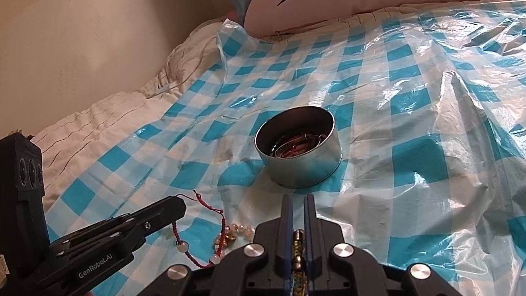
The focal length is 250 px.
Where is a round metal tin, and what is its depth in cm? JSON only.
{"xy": [302, 173], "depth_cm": 26.7}
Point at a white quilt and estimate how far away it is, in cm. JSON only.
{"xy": [98, 122], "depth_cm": 44.6}
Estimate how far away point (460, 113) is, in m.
0.24
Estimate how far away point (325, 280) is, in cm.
6.7
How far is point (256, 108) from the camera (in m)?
0.46
